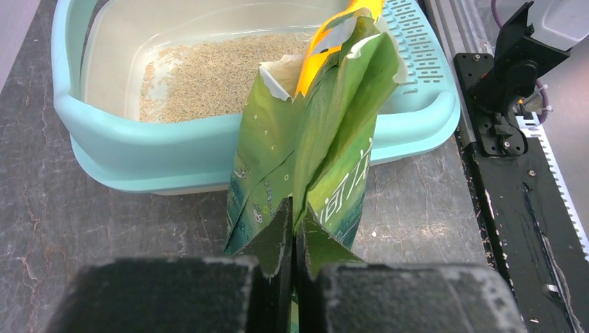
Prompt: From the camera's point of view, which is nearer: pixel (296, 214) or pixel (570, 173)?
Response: Pixel (296, 214).

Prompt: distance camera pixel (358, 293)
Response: Roughly 3.1 cm.

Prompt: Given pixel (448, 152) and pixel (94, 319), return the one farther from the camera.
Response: Pixel (448, 152).

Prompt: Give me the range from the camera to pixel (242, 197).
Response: Roughly 23.5 cm.

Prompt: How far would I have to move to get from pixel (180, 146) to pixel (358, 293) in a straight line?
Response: Roughly 27.3 cm.

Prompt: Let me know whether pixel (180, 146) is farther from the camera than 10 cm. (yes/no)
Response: Yes.

